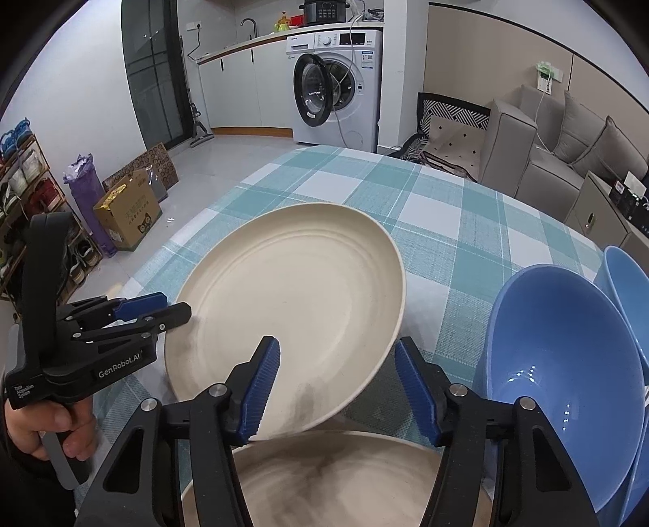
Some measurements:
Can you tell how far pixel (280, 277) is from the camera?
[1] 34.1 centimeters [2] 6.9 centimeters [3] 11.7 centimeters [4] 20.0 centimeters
[4] 20.0 centimeters
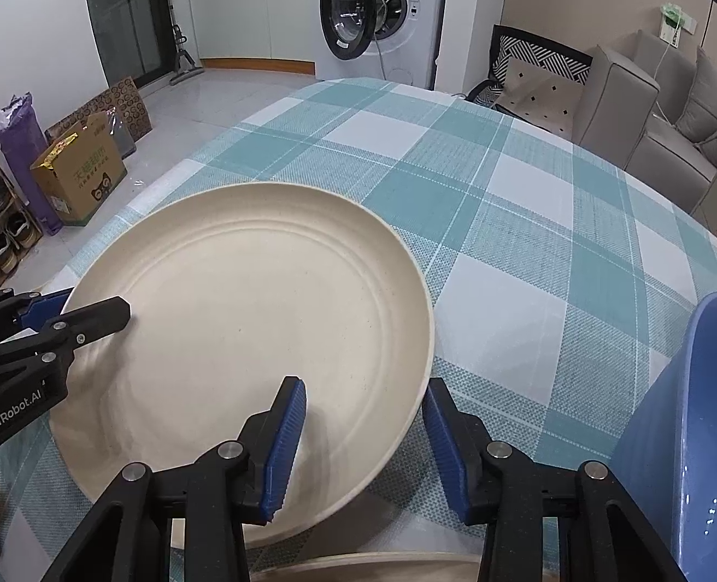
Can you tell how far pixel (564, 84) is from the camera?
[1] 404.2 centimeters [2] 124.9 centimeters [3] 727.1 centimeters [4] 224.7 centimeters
[2] 124.9 centimeters
